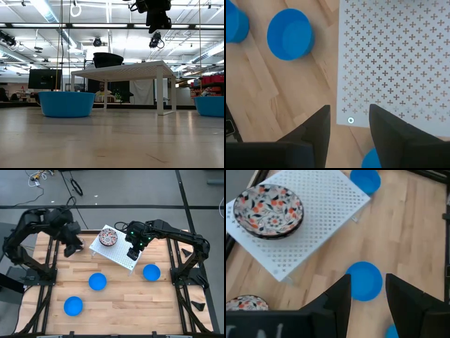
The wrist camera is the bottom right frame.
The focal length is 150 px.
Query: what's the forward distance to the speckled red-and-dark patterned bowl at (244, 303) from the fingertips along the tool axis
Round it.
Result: About 23 cm.
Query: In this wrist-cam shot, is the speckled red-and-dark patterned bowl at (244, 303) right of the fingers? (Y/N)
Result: N.
